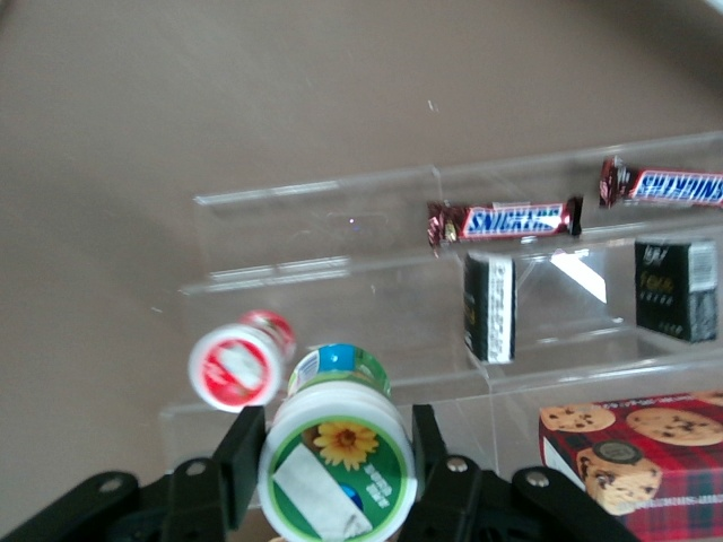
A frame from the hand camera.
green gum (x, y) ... <338, 457>
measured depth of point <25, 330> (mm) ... 448
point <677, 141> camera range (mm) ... 436
